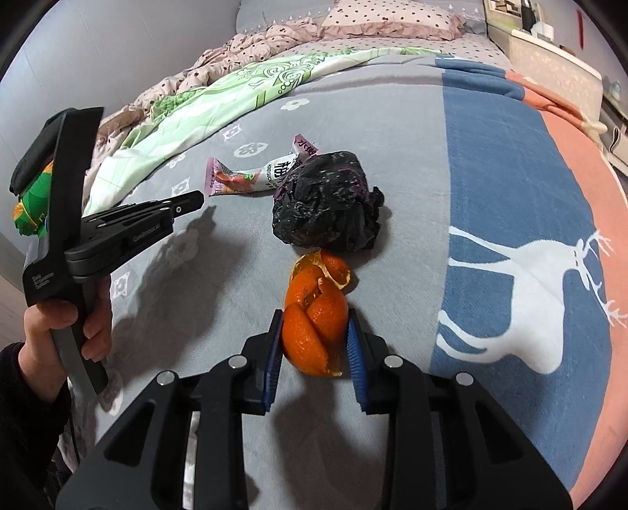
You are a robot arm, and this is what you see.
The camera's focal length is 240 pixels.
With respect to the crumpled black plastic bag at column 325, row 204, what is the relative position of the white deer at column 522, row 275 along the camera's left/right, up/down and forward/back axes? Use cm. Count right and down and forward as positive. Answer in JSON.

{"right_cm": 11.3, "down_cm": 3.7, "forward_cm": -1.9}

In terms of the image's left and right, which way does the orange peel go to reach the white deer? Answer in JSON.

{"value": "right"}

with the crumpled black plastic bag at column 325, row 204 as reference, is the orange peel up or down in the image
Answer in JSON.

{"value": "down"}

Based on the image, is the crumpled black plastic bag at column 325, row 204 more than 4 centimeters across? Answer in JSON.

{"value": true}

